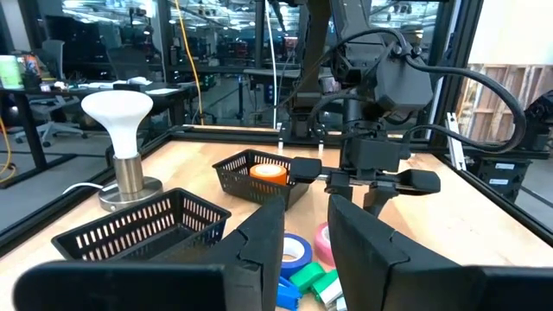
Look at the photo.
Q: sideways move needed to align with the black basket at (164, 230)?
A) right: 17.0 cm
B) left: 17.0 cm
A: B
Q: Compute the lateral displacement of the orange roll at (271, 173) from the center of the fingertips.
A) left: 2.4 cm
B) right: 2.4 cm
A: A
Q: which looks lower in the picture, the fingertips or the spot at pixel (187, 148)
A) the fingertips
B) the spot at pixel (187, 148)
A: A
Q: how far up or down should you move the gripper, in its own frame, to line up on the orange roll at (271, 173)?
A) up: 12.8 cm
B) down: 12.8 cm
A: B
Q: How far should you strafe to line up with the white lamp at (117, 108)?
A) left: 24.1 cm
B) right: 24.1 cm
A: A
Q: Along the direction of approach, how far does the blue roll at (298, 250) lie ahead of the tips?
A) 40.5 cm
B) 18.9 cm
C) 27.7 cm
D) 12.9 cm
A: B
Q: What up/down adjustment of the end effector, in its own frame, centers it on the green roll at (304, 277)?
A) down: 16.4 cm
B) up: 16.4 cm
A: A
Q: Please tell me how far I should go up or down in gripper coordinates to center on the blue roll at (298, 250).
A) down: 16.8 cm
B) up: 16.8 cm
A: A
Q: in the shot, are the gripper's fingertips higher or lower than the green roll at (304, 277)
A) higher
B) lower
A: A
